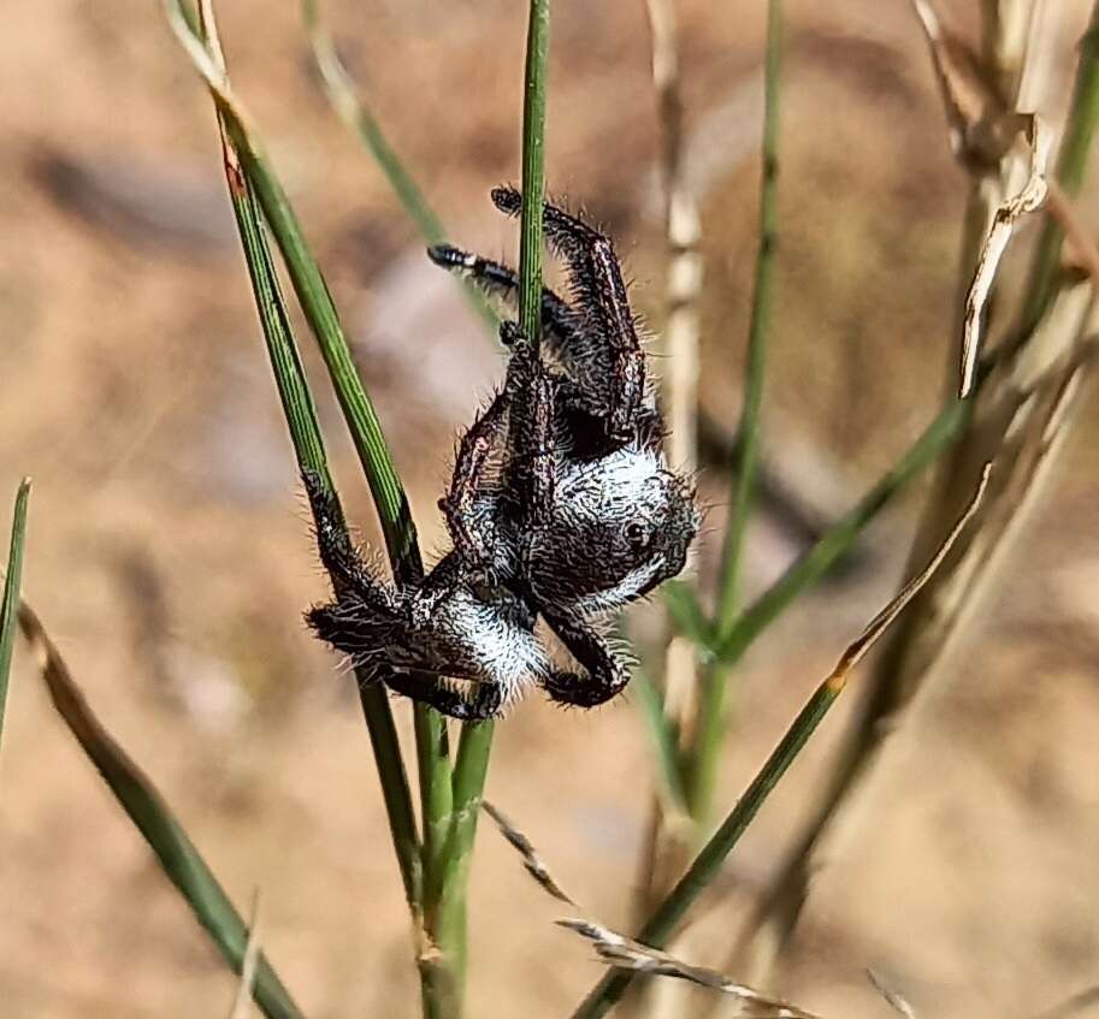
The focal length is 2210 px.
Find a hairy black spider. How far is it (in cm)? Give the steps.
Pixel: (529, 509)
Edge pixels: (449, 715), (615, 256)
Apparent size = sqrt((615 - 449)^2 + (715 - 256)^2) = 488 px
True size: about 1.5 cm
Distance = focal length * true size / apparent size = 2210 * 1.5 / 488 = 6.8 cm
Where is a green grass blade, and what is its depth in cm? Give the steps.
Pixel: (340, 373)
Edge pixels: (177, 0), (442, 806)
Apparent size = sqrt((442 - 177)^2 + (806 - 0)^2) = 848 px
True size: about 2.1 cm
Distance = focal length * true size / apparent size = 2210 * 2.1 / 848 = 5.5 cm
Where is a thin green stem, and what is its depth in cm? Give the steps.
Pixel: (844, 532)
Edge pixels: (719, 657), (967, 402)
Apparent size = sqrt((967 - 719)^2 + (657 - 402)^2) = 356 px
True size: about 1.1 cm
Distance = focal length * true size / apparent size = 2210 * 1.1 / 356 = 6.8 cm
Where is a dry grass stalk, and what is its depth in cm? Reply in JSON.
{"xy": [999, 244], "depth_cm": 5.8}
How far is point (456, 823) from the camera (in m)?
0.057
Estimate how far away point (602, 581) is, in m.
0.067
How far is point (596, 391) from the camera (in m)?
0.068
